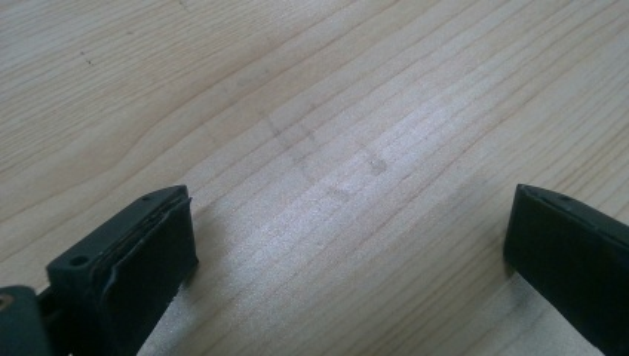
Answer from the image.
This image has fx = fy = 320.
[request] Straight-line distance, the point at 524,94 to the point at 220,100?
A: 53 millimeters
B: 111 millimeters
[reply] B
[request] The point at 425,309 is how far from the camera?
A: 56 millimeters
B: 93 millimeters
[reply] B
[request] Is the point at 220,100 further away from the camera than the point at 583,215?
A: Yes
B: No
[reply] A
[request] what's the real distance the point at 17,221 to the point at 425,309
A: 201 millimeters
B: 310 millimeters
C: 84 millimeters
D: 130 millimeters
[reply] D
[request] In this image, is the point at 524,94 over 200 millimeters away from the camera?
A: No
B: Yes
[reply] A
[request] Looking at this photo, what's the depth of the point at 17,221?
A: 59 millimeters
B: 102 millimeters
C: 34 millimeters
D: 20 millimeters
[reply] B
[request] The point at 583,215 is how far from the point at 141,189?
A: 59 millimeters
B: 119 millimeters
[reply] B
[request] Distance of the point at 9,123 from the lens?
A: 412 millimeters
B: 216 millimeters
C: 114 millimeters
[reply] C
